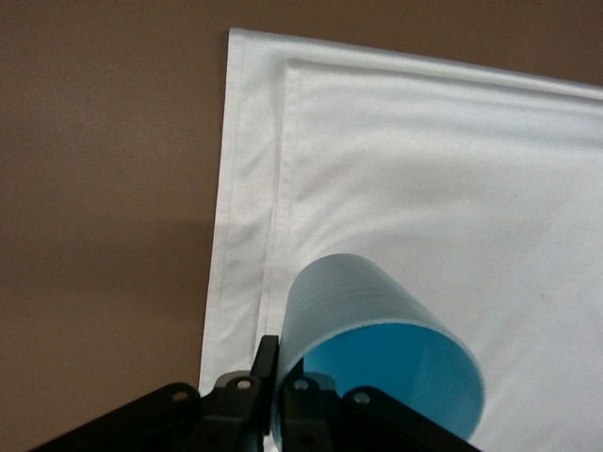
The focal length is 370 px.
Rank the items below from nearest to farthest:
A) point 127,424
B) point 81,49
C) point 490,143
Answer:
point 127,424, point 81,49, point 490,143

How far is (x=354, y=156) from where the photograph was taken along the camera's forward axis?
27.5 centimetres

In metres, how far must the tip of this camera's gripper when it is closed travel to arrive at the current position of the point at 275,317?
0.131

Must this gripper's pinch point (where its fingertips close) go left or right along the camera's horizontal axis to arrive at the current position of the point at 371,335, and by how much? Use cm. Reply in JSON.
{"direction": "right", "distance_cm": 4.8}

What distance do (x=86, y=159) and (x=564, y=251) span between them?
0.388 meters

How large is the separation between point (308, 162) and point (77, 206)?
17.2 cm

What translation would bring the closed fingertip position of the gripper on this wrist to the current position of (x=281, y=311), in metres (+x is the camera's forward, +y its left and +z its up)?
(0.130, 0.008, -0.003)

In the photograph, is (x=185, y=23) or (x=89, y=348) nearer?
(x=185, y=23)

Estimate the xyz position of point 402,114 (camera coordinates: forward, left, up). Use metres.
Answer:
(0.271, -0.073, 0.086)

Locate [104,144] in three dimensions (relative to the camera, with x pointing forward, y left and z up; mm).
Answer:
(259, 143, 61)

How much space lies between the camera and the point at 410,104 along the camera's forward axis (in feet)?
0.885

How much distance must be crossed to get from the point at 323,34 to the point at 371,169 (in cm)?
10.2

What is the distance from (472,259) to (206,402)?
10.06 inches

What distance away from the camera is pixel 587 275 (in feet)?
1.037

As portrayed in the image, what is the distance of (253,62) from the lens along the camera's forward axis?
0.832ft

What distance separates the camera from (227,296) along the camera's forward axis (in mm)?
288

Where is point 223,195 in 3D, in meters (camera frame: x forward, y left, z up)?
(0.273, 0.060, 0.026)

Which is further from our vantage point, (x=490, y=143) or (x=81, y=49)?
(x=490, y=143)

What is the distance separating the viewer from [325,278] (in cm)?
17.3

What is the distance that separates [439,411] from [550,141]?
0.787ft

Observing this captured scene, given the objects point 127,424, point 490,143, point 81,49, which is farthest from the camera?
point 490,143

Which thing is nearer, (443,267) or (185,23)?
(185,23)

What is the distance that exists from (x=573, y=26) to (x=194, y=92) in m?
0.285

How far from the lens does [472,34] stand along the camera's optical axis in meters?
0.267

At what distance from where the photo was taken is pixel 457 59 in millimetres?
270

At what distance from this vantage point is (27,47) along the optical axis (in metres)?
0.242

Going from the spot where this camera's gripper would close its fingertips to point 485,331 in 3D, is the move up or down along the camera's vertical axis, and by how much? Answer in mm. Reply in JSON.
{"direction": "down", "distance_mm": 27}
